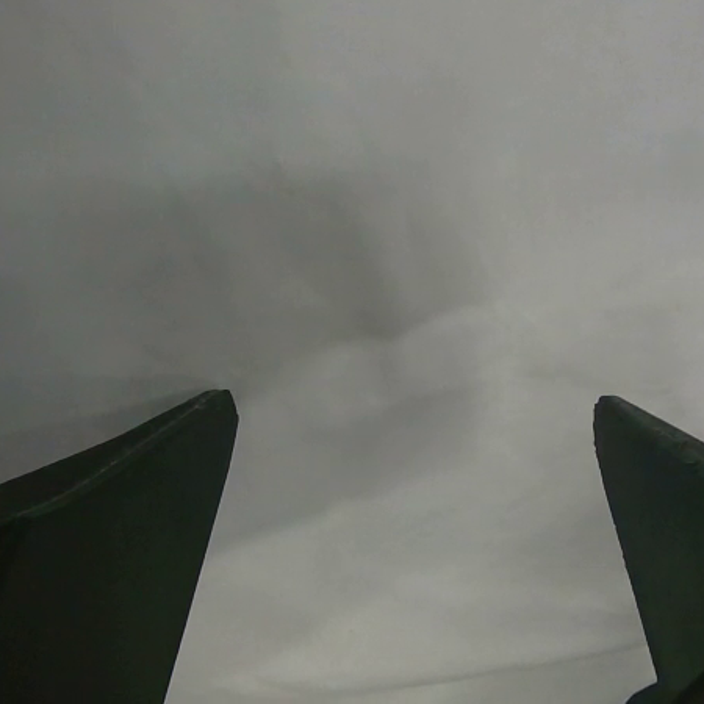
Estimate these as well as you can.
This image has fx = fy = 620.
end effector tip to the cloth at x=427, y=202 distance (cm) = 5
